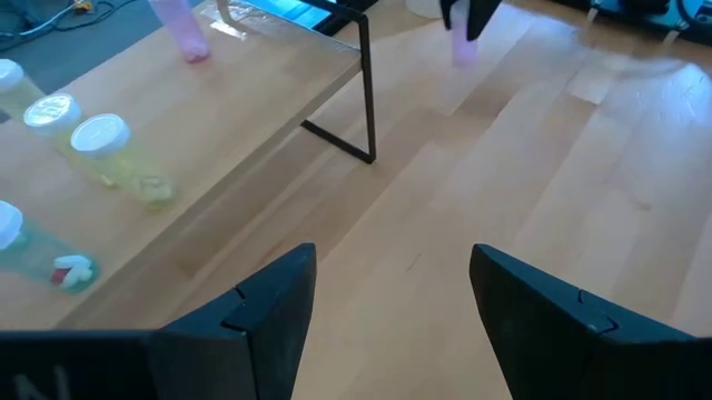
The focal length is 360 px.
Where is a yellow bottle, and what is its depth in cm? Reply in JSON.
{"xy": [20, 93], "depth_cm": 23.2}
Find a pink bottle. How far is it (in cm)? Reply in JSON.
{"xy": [196, 45], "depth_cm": 30.7}
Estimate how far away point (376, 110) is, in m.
0.473
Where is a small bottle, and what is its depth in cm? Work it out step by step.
Position in the image: (102, 142)
Edge pixels: (84, 122), (171, 199)
Apparent size = √((171 - 84)² + (199 - 122)²) = 116 px
Real size ≈ 6.5 cm
Distance from the camera = focal length · real size / apparent size = 360 · 6.5 / 116 = 20.2 cm
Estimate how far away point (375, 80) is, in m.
0.506
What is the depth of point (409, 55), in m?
0.530
